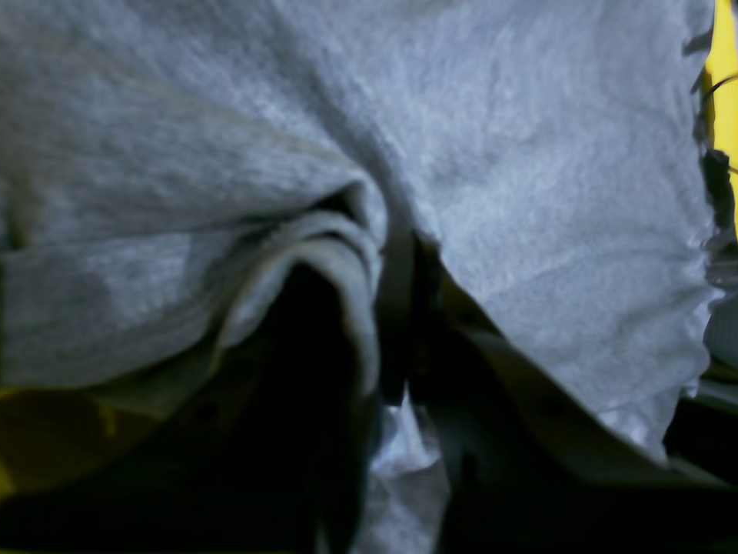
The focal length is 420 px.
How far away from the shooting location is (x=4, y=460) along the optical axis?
3.88 inches

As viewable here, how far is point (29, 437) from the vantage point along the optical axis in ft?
0.322

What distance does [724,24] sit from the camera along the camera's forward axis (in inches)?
22.71

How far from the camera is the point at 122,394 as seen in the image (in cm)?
10.3

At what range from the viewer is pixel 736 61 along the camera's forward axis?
2.055 feet

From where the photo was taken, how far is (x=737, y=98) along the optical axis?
0.619 meters

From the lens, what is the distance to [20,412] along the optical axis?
9.6cm
